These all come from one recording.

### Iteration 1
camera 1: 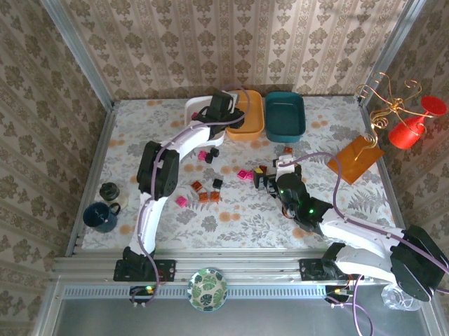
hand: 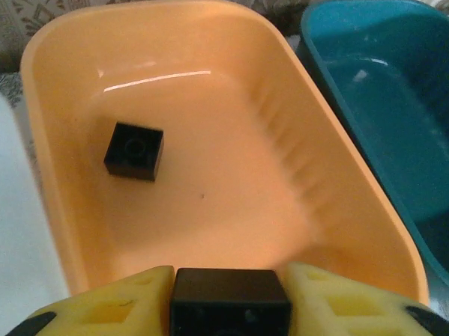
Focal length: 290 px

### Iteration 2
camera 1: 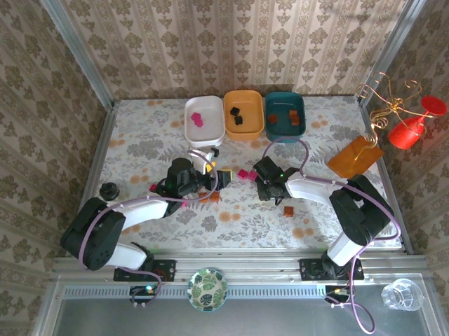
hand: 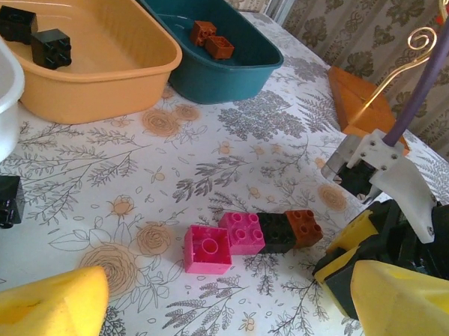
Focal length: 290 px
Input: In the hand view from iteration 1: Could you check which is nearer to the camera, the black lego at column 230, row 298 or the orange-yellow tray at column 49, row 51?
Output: Going with the black lego.
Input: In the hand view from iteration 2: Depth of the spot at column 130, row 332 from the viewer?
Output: Estimated at 18.5cm.
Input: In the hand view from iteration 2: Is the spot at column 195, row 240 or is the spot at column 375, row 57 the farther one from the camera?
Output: I'd go with the spot at column 375, row 57.
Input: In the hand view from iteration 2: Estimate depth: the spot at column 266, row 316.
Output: Depth: 22.5cm.
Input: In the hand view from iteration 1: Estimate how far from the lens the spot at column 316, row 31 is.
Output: Depth: 25.0cm.
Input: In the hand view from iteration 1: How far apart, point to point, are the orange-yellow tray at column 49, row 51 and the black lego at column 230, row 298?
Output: roughly 17.3cm
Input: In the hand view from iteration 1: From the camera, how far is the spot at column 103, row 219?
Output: It's roughly 18.4cm from the lens.
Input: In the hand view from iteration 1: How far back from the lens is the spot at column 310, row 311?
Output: Looks like 6.5cm.
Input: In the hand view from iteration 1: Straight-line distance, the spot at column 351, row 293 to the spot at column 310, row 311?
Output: ~1.4cm
